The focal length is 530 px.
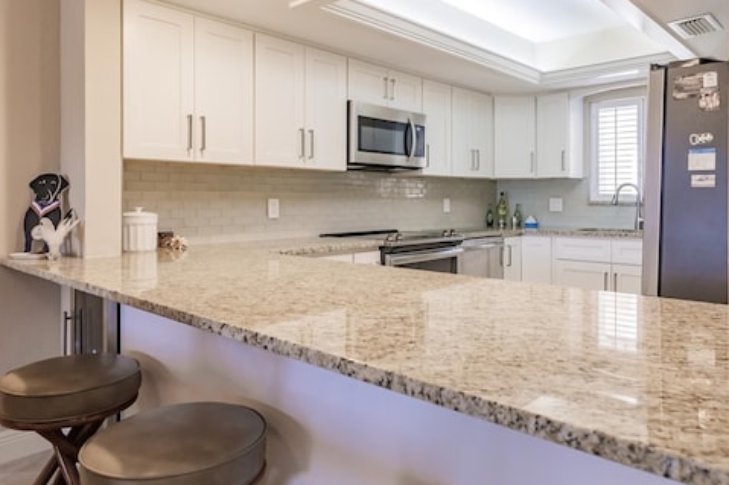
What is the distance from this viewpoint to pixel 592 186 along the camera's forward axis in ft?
15.2

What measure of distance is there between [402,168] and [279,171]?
89 centimetres

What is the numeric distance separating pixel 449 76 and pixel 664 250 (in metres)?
2.28

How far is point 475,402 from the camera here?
0.64 metres

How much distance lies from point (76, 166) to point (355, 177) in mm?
1953

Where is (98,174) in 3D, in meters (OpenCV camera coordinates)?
(-1.20, -0.31, 2.47)

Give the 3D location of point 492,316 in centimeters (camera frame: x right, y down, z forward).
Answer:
(27, 15, 108)

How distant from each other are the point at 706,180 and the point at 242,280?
194cm

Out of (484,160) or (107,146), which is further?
(484,160)

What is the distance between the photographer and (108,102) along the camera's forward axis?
2.49 metres

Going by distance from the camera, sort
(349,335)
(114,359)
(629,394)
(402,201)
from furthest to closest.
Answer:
(402,201) → (114,359) → (349,335) → (629,394)

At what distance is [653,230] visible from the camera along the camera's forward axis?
2.32m

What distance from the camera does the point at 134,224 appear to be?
8.57 ft

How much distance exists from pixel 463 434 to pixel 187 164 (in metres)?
2.59

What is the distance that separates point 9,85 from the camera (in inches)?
99.0

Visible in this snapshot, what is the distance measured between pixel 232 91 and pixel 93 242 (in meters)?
1.06

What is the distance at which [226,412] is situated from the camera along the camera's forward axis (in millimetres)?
1350

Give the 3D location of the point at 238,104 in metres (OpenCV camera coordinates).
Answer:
(-0.69, -0.77, 2.94)

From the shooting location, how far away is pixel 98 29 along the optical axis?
7.98 feet

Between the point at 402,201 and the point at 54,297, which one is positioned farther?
the point at 402,201

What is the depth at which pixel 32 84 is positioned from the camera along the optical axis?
8.45 feet

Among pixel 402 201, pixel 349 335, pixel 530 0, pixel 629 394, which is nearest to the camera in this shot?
pixel 629 394
